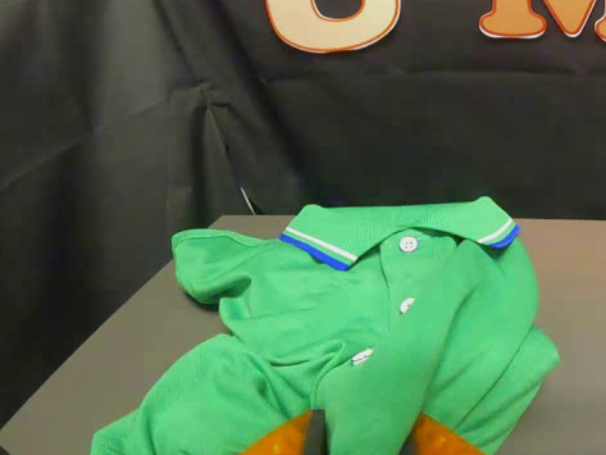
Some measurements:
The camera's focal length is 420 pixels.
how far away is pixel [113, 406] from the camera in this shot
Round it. 21 centimetres
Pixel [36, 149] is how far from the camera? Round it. 71 centimetres
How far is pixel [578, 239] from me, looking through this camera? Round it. 29 centimetres
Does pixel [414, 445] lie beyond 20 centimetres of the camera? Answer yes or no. no
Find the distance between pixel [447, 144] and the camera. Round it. 86 centimetres
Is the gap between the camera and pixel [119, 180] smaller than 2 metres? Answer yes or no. yes
